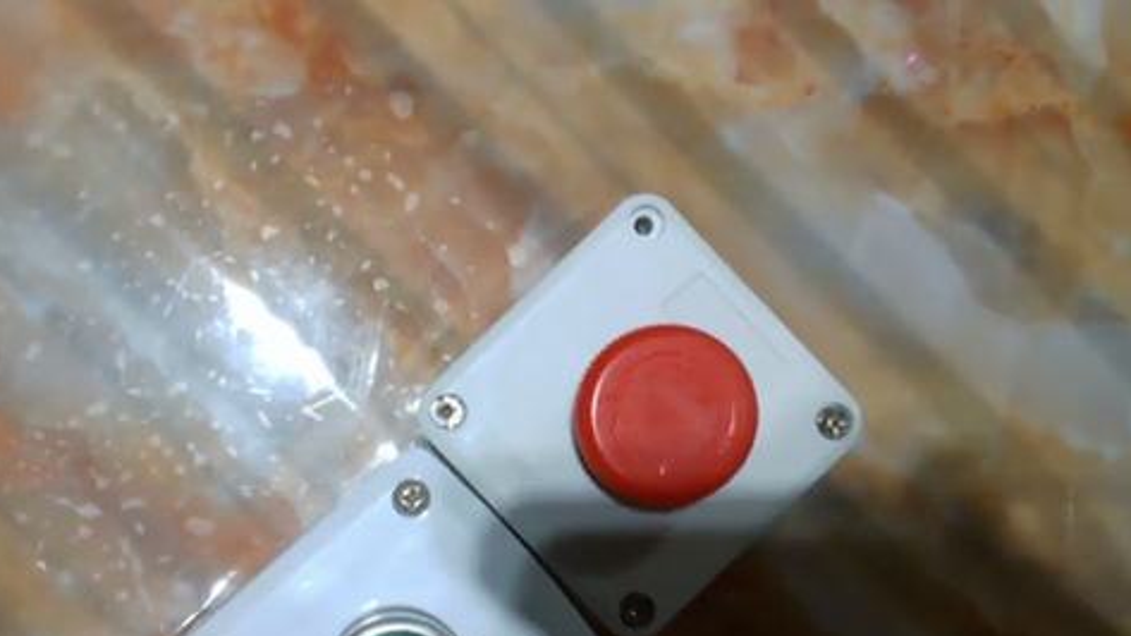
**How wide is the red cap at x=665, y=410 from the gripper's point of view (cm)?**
3.4 cm

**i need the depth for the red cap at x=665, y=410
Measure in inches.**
8.1 in

